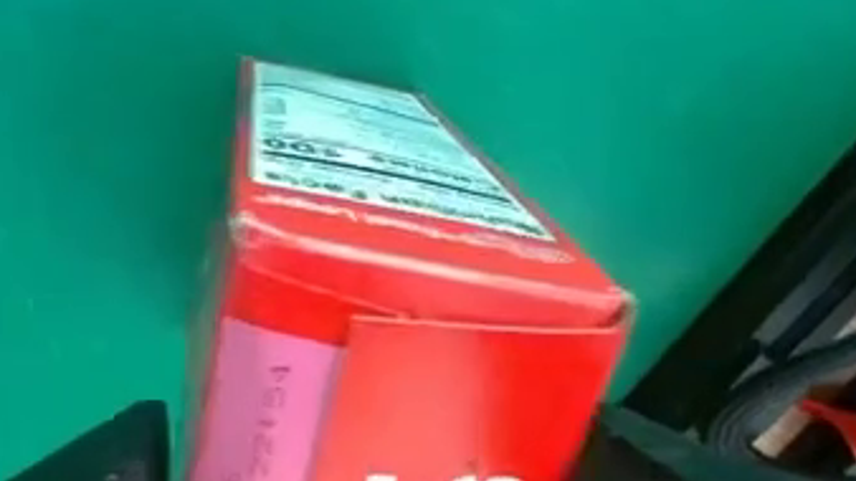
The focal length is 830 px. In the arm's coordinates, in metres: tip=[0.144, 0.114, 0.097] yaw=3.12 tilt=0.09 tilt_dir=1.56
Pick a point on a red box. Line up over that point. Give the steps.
Red box: at (421, 317)
Going straight down, the gripper lands at: (391, 445)
Offset right in the picture ≈ 0.000 m
Offset up in the picture ≈ 0.028 m
Picture right, in the arm's axes = (cos(yaw), sin(yaw)) = (cos(3.12), sin(3.12)) = (-1.000, 0.022)
Picture up, in the arm's axes = (-sin(yaw), cos(yaw)) = (-0.022, -1.000)
Move = offset right · picture right + offset up · picture up = 0.000 · (-1.000, 0.022) + 0.028 · (-0.022, -1.000) = (-0.001, -0.028) m
New position = tip + move = (0.144, 0.114) + (-0.001, -0.028) = (0.143, 0.086) m
Length of the move = √((-0.001)² + (-0.028)²) = 0.028 m
Lined up before the move (within 0.02 m)? 0.028 ≥ 0.02, so no
